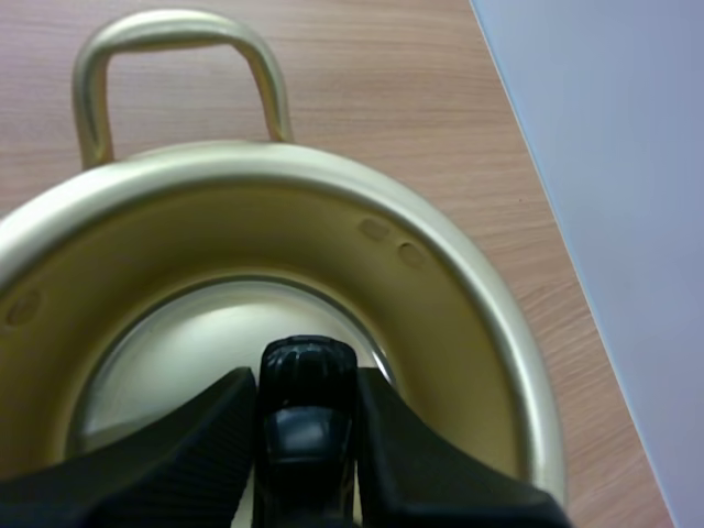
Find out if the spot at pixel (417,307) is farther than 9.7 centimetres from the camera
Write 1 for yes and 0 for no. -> 1
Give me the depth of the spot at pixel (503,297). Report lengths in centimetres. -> 13.2 centimetres
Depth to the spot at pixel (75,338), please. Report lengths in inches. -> 5.2 inches
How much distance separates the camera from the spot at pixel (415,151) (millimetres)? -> 229 millimetres
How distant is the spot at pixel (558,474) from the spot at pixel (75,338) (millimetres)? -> 151 millimetres
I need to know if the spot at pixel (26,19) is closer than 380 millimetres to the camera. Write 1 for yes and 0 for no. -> 1
